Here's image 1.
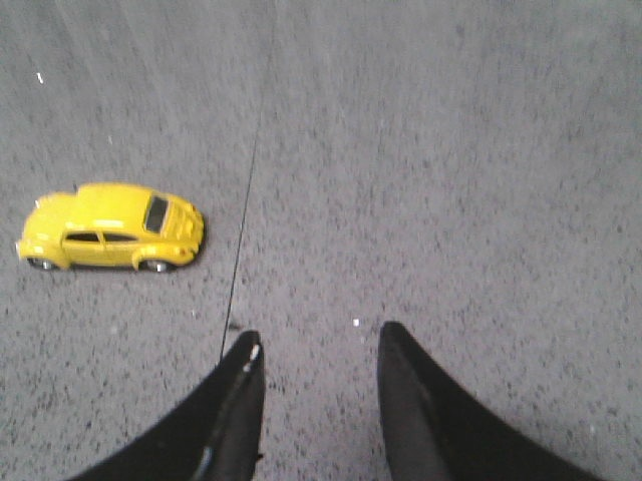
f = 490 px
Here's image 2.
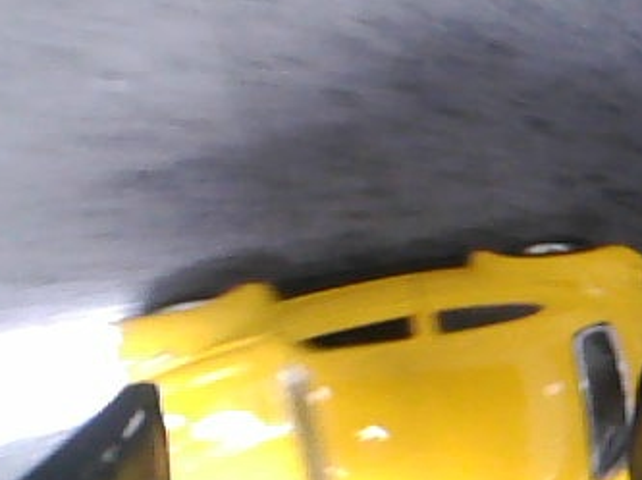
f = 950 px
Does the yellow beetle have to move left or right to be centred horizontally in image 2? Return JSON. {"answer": "left"}
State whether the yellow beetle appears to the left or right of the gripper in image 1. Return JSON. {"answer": "left"}
